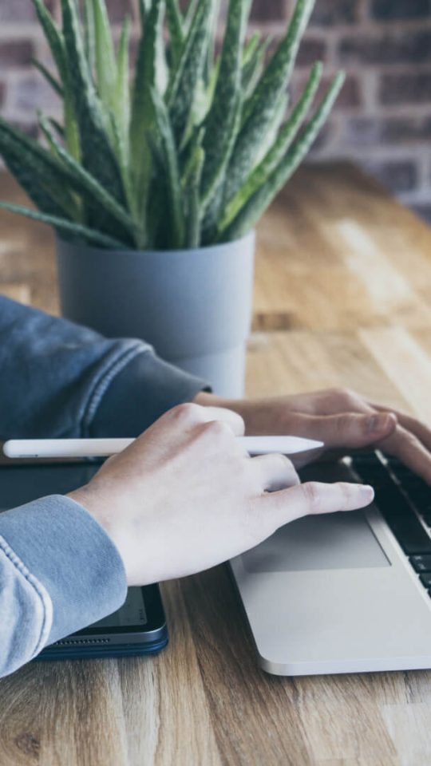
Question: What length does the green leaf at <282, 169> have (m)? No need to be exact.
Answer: Looks like 0.15 meters.

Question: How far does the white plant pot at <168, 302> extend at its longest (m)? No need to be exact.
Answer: It's about 0.15 meters long.

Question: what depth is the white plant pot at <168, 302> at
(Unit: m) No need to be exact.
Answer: Looks like 1.08 meters.

